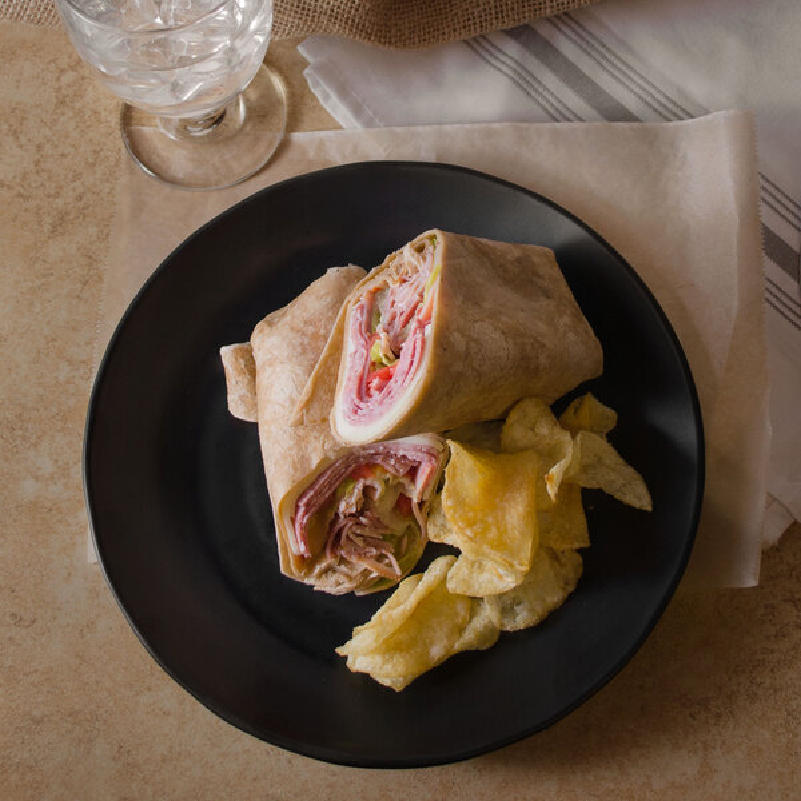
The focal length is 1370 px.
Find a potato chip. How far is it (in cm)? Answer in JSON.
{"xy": [490, 517], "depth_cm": 55.7}
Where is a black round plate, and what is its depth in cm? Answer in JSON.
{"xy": [223, 503], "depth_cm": 62.5}
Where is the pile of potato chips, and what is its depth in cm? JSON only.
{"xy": [499, 538], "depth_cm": 55.4}
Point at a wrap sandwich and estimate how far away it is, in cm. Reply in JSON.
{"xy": [317, 469], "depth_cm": 57.7}
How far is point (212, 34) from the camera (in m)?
0.58
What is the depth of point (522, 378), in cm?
56.4
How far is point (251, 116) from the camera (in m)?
0.66
